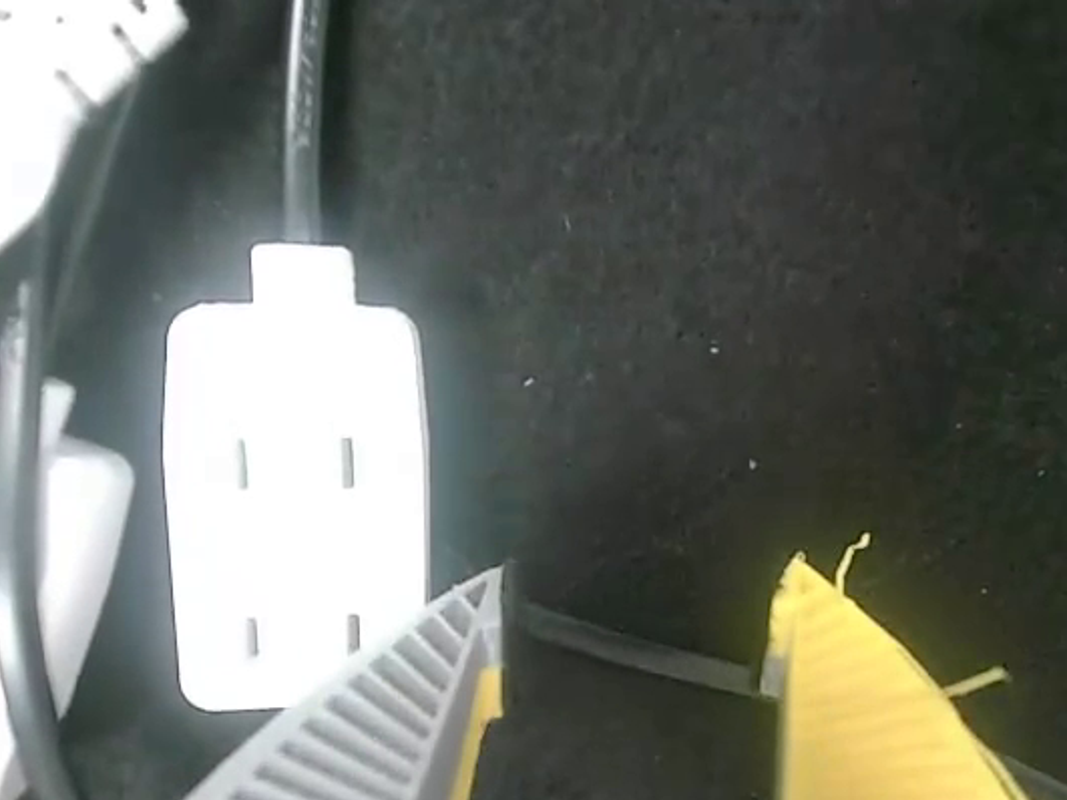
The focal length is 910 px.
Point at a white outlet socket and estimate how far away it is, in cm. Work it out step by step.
Position in the image: (294, 485)
Edge pixels: (165, 477), (427, 477)
Size in pixels = 427 − 165 = 262 px
Real size ≈ 3.3 cm
Depth = focal length × real size / size in pixels = 910 × 3.3 / 262 = 11.5 cm
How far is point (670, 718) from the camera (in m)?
0.15
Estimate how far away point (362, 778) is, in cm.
9.0
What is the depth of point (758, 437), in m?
0.14
